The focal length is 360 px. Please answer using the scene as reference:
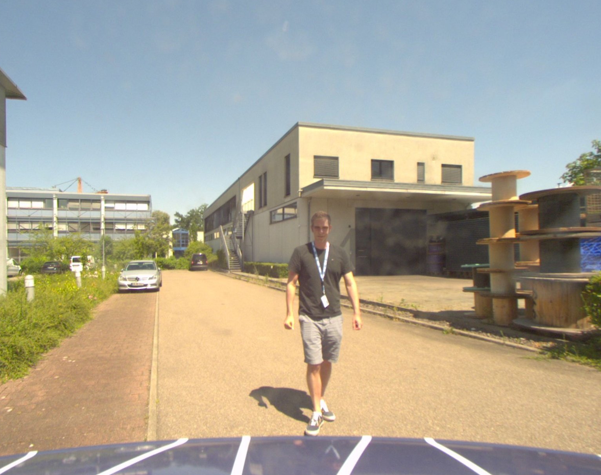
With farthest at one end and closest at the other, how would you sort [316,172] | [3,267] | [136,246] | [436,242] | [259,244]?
[136,246]
[259,244]
[436,242]
[316,172]
[3,267]

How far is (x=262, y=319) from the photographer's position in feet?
29.2

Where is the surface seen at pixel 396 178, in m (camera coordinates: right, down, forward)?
(5.74, -3.63, 23.79)

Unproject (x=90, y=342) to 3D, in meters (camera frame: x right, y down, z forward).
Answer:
(-4.09, 2.03, 6.26)

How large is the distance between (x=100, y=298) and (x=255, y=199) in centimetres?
1921

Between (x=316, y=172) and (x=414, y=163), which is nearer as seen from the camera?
(x=316, y=172)

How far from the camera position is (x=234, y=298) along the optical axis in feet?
44.1

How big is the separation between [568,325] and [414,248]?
61.5 ft

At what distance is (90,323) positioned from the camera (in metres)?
8.05

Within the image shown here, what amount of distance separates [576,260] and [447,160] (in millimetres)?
19299

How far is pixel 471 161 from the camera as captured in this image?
26016 millimetres

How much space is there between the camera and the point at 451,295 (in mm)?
12617

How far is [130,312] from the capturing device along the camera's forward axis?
384 inches

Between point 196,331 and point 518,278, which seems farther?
point 196,331

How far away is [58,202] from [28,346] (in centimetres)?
4873

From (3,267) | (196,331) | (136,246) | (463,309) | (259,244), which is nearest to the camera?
(196,331)

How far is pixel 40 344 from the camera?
4.94 metres

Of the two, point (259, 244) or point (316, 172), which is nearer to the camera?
point (316, 172)

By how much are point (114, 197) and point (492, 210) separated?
161ft

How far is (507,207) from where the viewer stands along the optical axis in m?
7.06

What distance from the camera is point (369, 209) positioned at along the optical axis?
23.3 metres

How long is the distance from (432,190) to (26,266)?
3728 centimetres

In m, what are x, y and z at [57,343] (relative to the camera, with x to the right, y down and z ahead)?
(-4.20, 1.82, 5.46)
